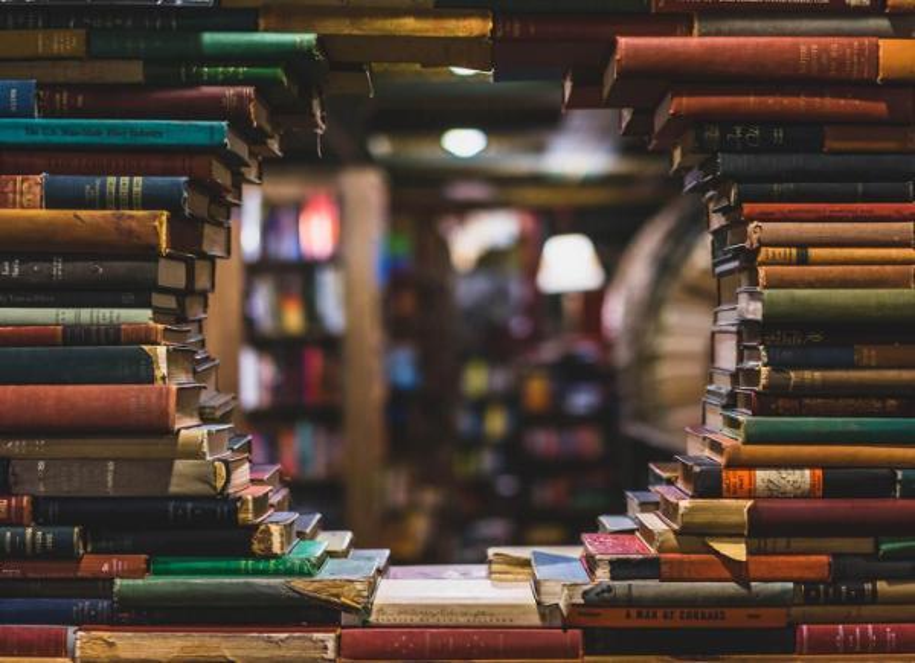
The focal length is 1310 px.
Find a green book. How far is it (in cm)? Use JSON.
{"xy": [205, 46], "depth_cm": 116.7}
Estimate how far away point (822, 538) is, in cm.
116.9
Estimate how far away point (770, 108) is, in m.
1.18
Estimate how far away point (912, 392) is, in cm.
117.5
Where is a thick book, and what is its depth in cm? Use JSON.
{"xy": [125, 477], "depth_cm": 115.6}
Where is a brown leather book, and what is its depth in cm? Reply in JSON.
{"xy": [744, 569], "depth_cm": 116.2}
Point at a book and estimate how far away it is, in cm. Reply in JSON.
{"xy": [156, 511], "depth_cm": 115.7}
